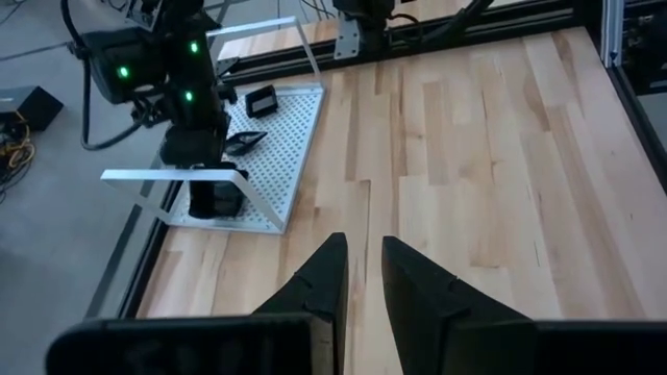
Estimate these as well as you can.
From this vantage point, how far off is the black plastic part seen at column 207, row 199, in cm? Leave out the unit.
54.6

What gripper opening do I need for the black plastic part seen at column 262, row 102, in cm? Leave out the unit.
6.2

